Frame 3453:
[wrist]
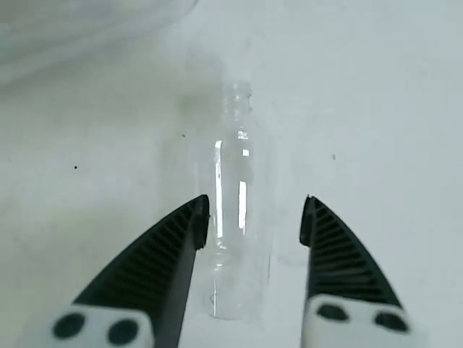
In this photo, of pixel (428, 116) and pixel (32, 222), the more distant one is pixel (428, 116).
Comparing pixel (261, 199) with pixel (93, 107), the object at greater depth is pixel (261, 199).
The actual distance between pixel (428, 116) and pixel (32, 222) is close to 22.6cm.
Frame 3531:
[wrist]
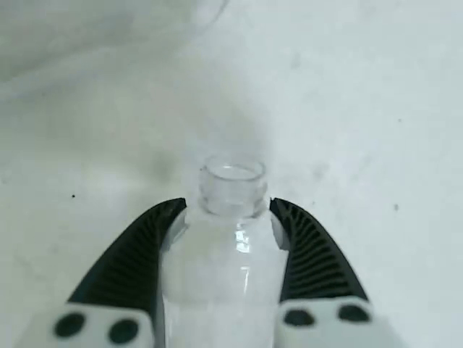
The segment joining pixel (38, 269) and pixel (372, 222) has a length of 15.4cm.
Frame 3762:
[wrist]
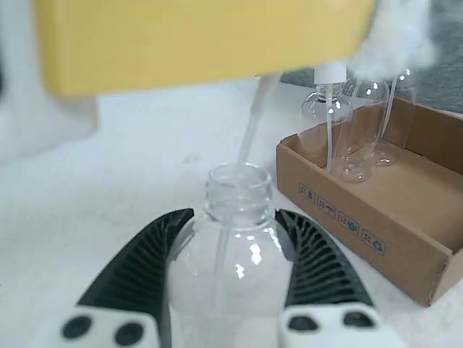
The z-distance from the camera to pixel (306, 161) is 26.7cm.
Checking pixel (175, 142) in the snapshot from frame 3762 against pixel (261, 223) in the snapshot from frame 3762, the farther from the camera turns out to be pixel (175, 142) in the snapshot from frame 3762.
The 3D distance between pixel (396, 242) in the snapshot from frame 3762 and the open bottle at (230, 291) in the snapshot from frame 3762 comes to 15.4cm.
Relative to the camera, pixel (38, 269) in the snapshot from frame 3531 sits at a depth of 15.3cm.
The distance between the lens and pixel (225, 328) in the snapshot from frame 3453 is 20.3cm.
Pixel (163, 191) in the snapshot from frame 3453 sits 17.4cm from the camera.
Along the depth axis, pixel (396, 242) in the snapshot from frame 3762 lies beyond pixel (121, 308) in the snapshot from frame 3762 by 13.3cm.
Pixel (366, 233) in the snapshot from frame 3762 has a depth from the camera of 23.5cm.
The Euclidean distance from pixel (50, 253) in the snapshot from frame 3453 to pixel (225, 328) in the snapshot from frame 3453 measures 11.0cm.
